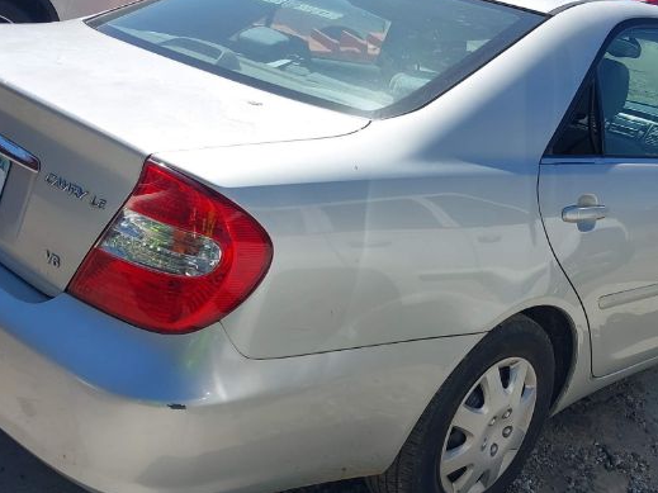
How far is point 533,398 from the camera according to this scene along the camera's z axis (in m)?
2.75

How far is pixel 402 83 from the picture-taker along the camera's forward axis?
2466 millimetres

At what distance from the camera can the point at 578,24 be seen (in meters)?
2.78

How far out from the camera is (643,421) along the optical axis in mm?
3671

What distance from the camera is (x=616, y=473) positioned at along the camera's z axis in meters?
3.23

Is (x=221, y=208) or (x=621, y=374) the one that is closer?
(x=221, y=208)

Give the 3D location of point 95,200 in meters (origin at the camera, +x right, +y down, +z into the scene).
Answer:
(-0.52, -0.10, 1.96)

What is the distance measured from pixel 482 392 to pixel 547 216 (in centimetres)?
55

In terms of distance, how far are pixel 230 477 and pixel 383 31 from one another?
1503 millimetres

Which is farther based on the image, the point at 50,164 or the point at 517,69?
the point at 517,69

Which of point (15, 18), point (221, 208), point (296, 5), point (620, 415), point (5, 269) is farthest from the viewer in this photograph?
point (15, 18)

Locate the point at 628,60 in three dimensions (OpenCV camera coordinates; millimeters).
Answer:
(1060, -660, 3051)

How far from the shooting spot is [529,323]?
8.46 ft

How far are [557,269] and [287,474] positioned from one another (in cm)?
101

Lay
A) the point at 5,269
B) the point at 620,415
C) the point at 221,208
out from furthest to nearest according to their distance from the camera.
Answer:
the point at 620,415
the point at 5,269
the point at 221,208

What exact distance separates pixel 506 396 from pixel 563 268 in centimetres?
42

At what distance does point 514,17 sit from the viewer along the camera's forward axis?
2.76 metres

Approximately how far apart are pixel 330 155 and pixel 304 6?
114cm

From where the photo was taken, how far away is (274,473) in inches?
83.2

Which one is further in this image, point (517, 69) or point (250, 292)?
point (517, 69)

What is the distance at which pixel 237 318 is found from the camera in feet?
6.19

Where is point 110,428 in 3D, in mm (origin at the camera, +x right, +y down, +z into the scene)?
(-467, 392, 1897)

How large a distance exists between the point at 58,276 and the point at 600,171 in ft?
5.47
